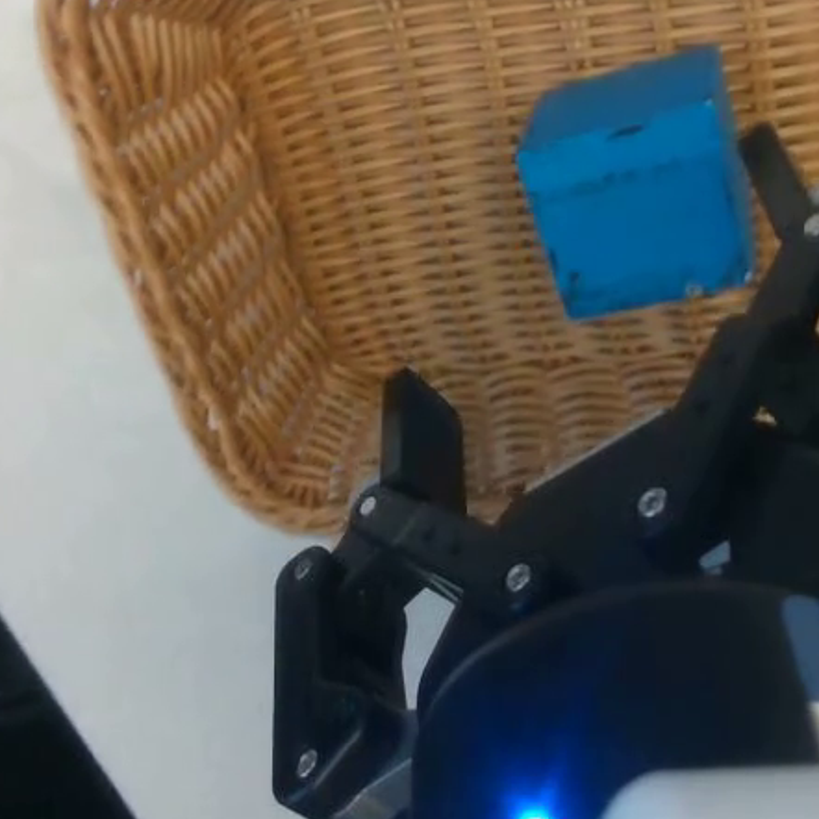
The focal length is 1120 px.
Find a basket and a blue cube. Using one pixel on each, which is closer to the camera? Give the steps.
Basket: pixel (297, 138), depth ≈ 35.4 cm
Blue cube: pixel (630, 171), depth ≈ 28.5 cm
Compare the depths: 28.5 < 35.4
Closer: blue cube
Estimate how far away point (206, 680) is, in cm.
52.6
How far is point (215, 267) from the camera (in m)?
0.349
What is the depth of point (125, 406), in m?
0.441
